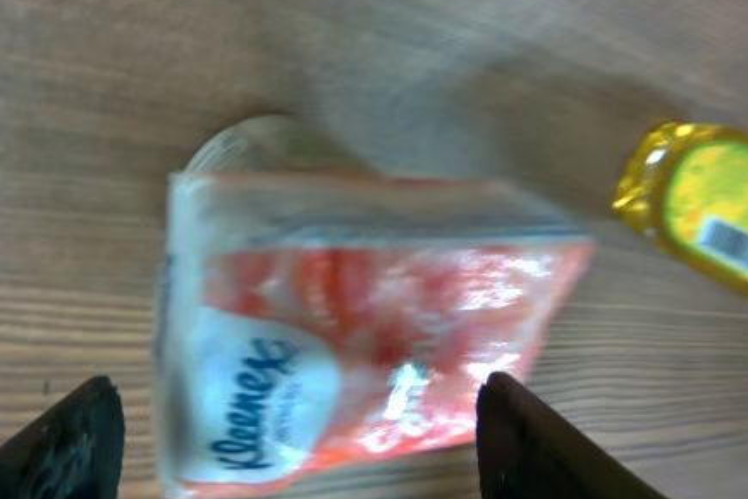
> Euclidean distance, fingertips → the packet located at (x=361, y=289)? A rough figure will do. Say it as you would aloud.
Twenty-five millimetres.
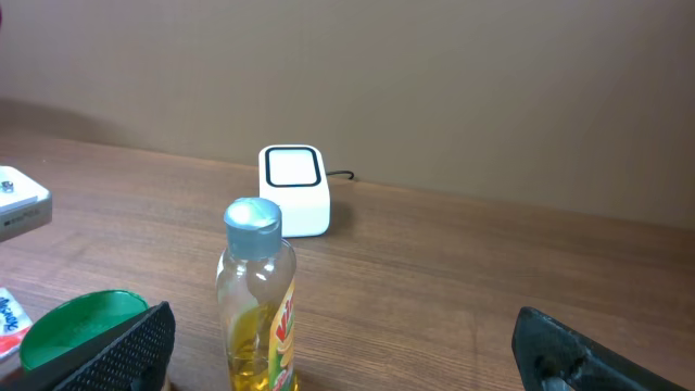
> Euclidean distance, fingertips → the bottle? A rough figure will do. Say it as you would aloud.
One hundred thirteen millimetres.
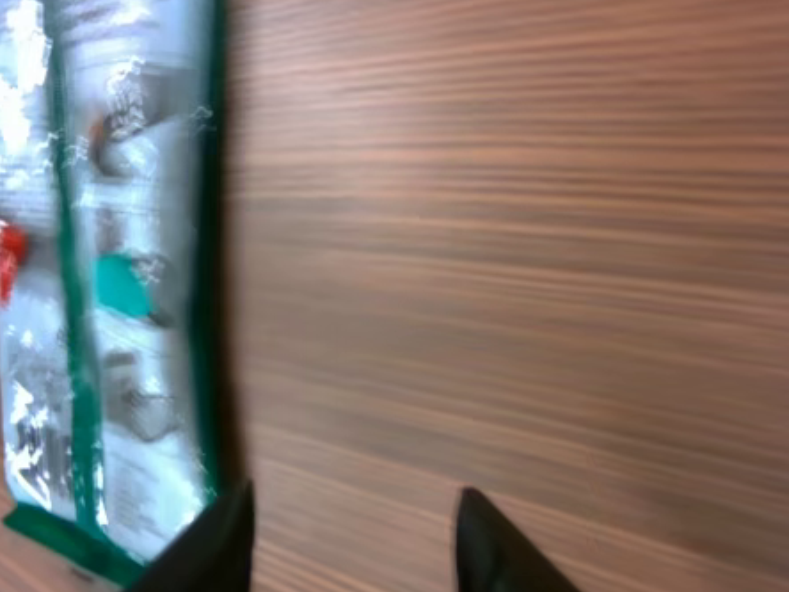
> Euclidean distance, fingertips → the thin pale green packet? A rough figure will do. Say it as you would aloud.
One hundred seventy-four millimetres.
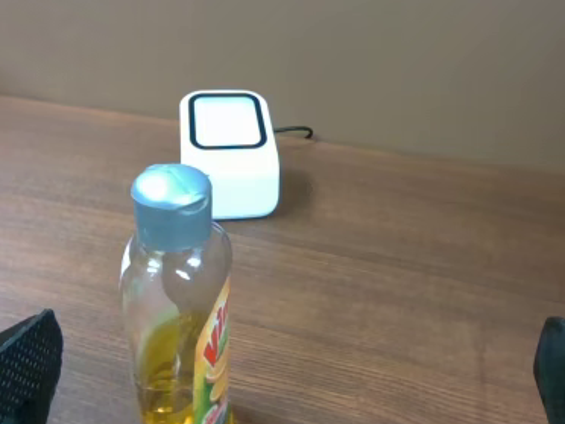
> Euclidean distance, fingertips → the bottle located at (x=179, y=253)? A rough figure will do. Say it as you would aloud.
One hundred nine millimetres.
